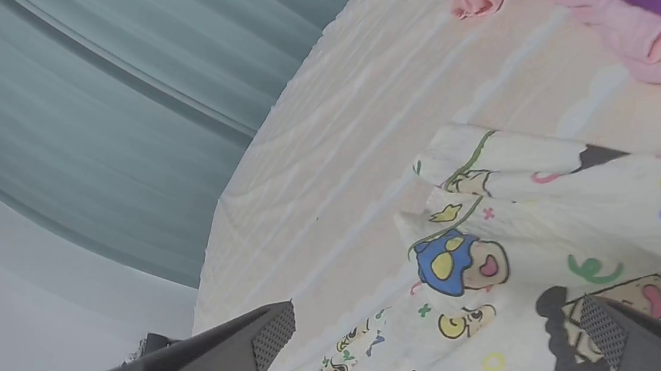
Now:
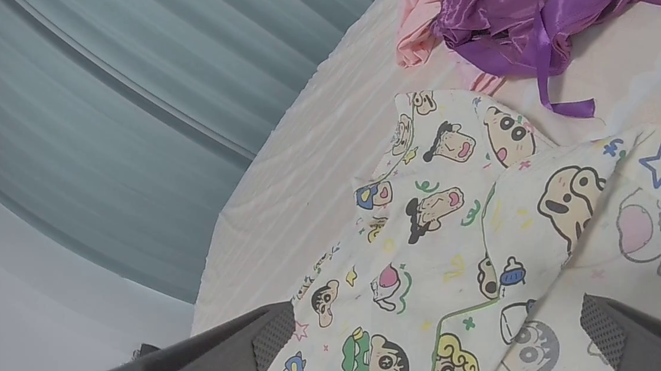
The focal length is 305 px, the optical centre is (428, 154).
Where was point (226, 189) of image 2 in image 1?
[228, 172]
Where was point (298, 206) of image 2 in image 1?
[304, 220]
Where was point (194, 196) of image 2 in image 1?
[195, 181]
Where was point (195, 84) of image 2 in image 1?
[188, 58]
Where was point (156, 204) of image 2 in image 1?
[155, 191]
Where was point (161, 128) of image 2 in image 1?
[153, 109]
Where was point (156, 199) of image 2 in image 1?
[154, 186]
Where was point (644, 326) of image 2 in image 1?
on the gripper
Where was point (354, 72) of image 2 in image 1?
[374, 32]
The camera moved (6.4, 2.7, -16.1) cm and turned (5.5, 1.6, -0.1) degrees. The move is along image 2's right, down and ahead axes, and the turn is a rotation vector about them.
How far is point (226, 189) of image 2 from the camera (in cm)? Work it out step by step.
Same point in image 1: (228, 172)
Lens distortion: too large to triangulate
Depth by eye ≈ 154.2 cm
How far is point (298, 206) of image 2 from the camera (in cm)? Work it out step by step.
Same point in image 1: (304, 220)
Lens distortion: too large to triangulate
Depth by eye ≈ 52.5 cm
